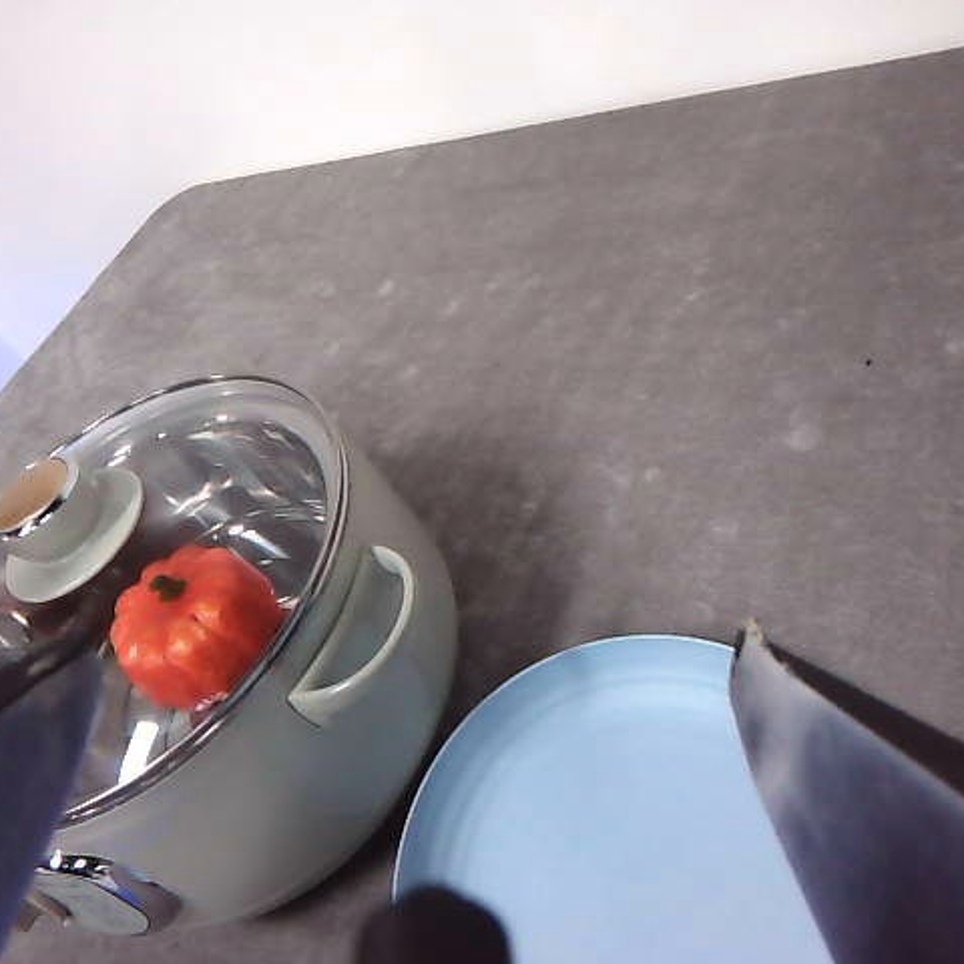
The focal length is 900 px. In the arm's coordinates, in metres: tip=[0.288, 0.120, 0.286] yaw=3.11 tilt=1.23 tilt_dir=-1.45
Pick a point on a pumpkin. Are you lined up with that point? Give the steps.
Pumpkin: pixel (195, 621)
Spot straight below the gripper: below the picture
Gap right in the picture ≈ -0.179 m
Gap up in the picture ≈ 0.182 m
Picture right, in the arm's axes = (cos(yaw), sin(yaw)) = (cos(3.11), sin(3.11)) = (-1.000, 0.032)
Picture up, in the arm's axes = (-sin(yaw), cos(yaw)) = (-0.032, -1.000)
Move = gap right × picture right + gap up × picture up = -0.179 × (-1.000, 0.032) + 0.182 × (-0.032, -1.000) = (0.173, -0.188) m
Goal = tip + move = (0.288, 0.120) + (0.173, -0.188) = (0.461, -0.068) m
Length of the move = √(0.173² + (-0.188)²) = 0.255 m
Lined up (within 0.02 m)? 0.255 ≥ 0.02, so no
